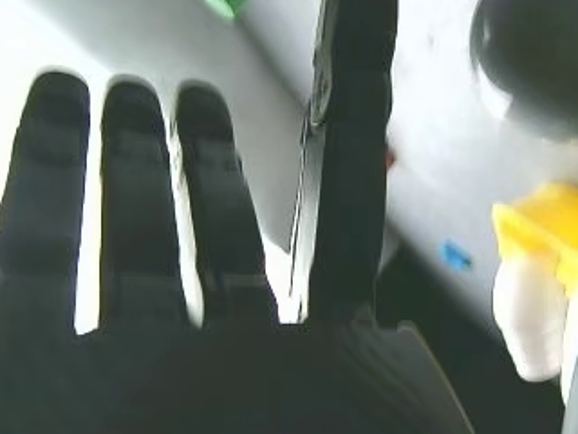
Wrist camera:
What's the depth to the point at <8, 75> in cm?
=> 36.0
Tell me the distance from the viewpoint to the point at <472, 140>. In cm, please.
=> 28.5
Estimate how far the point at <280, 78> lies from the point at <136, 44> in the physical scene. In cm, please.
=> 10.9
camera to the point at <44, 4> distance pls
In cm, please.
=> 34.9
